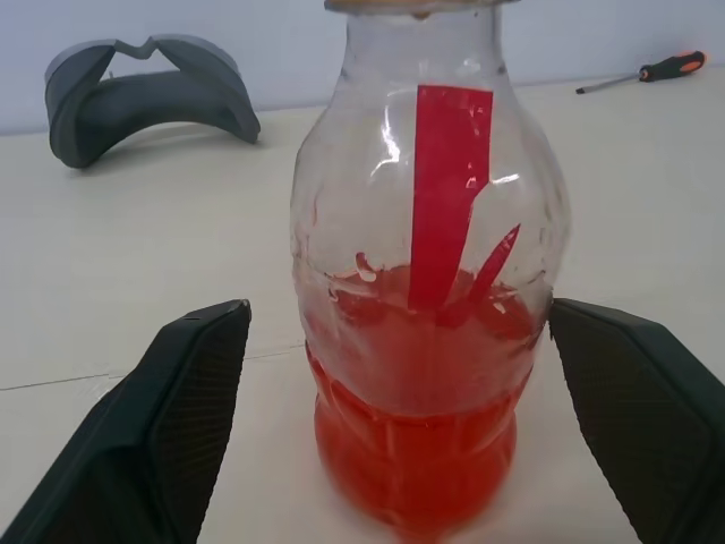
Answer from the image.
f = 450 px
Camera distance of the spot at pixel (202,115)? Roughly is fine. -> 42 cm
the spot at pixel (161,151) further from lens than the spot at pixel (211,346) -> yes
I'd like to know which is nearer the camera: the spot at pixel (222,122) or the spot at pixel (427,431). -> the spot at pixel (427,431)
